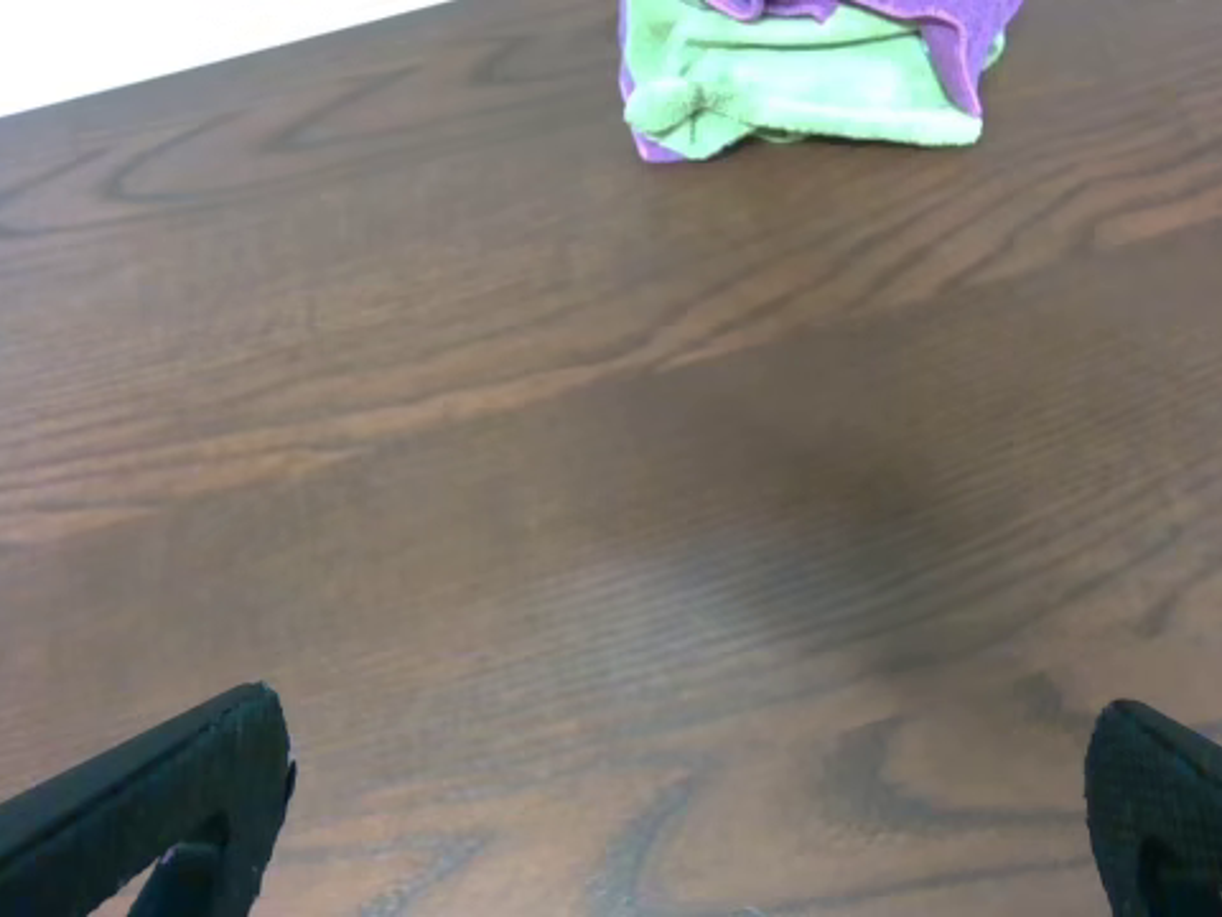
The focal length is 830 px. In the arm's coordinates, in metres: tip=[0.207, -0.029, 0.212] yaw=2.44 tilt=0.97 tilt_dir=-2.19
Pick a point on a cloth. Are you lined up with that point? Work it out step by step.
Cloth: at (775, 77)
Going straight down, the gripper lands at: (760, 881)
Offset right in the image ≈ 0.025 m
Offset up in the image ≈ 0.355 m
Image right, in the arm's axes = (cos(yaw), sin(yaw)) = (cos(2.44), sin(2.44)) = (-0.764, 0.645)
Image up, in the arm's axes = (-sin(yaw), cos(yaw)) = (-0.645, -0.764)
Move = offset right × image right + offset up × image up = 0.025 × (-0.764, 0.645) + 0.355 × (-0.645, -0.764) = (-0.248, -0.255) m
Goal = tip + move = (0.207, -0.029) + (-0.248, -0.255) = (-0.041, -0.284) m
Distance to move = √((-0.248)² + (-0.255)²) = 0.356 m
Lined up (within 0.02 m)? 0.356 ≥ 0.02, so no
